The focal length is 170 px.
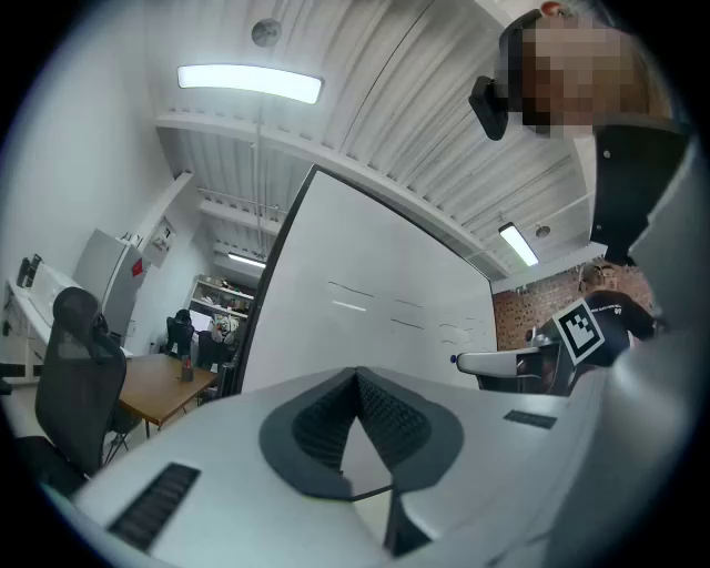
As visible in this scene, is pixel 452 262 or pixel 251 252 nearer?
pixel 452 262

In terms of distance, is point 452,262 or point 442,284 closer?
point 442,284

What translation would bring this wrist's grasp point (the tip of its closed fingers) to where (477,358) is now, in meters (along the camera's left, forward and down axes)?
(-0.141, 0.056, 0.040)

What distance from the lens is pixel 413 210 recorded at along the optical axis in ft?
6.496

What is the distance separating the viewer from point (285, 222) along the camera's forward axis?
0.397 meters

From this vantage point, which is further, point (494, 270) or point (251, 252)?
point (251, 252)

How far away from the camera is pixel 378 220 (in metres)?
0.578

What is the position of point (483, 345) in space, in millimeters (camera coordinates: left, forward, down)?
(-693, 747, 346)

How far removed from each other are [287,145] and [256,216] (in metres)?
1.704

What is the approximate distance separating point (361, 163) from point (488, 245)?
263.4 centimetres

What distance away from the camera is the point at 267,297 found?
329 mm

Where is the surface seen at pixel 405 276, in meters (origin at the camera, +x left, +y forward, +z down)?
(-0.172, 0.560, -0.018)

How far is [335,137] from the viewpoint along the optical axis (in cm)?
142.5

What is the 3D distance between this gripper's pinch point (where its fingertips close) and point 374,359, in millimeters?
338

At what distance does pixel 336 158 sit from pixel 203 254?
3.931 metres

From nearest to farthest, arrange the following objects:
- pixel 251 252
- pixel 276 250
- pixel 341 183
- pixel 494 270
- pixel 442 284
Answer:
1. pixel 276 250
2. pixel 341 183
3. pixel 442 284
4. pixel 494 270
5. pixel 251 252

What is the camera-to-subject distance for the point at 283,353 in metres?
0.312

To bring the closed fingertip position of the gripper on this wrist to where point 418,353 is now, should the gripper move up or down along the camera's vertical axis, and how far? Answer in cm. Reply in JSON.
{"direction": "down", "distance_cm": 17.5}

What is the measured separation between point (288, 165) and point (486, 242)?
3353 millimetres

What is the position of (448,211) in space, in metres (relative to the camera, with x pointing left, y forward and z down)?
(-1.345, 2.124, -1.020)

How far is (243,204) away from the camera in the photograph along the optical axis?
2435mm

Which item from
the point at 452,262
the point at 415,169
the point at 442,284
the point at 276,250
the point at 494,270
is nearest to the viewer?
the point at 276,250

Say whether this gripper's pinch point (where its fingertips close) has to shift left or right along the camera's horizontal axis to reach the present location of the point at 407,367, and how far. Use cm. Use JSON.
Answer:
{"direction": "right", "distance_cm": 14.8}

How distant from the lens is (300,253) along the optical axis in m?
0.394

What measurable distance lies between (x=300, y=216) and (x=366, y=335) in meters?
0.362

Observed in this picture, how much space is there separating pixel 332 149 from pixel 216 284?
3746mm

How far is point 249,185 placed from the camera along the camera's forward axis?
2.079 meters
